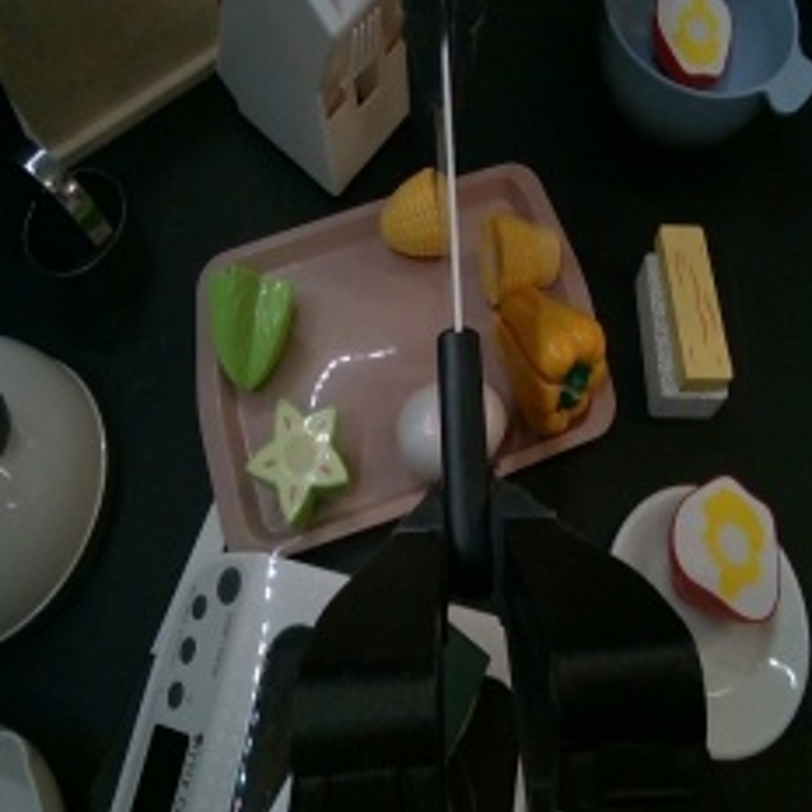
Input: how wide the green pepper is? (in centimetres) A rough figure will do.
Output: about 4 cm
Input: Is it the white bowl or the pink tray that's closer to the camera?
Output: the white bowl
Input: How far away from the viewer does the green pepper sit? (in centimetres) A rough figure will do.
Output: about 27 cm
